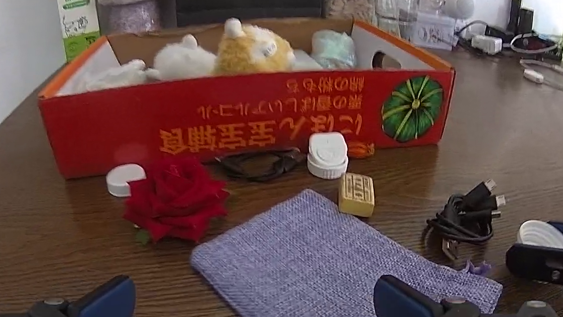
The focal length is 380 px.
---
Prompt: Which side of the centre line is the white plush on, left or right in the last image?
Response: Left

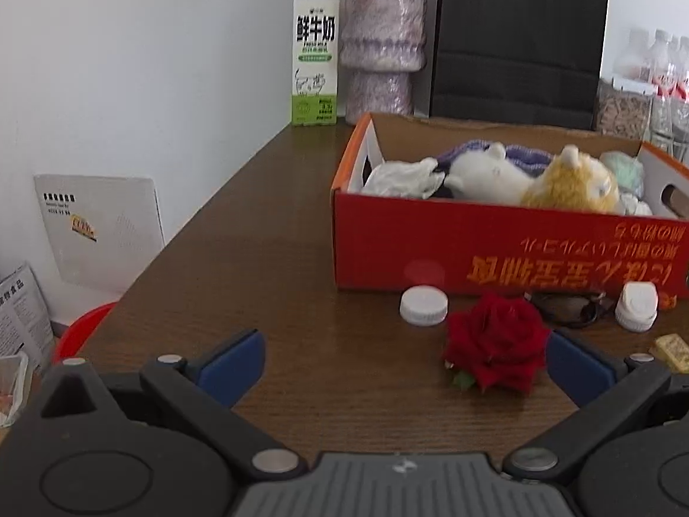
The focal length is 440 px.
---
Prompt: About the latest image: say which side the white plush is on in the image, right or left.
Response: Right

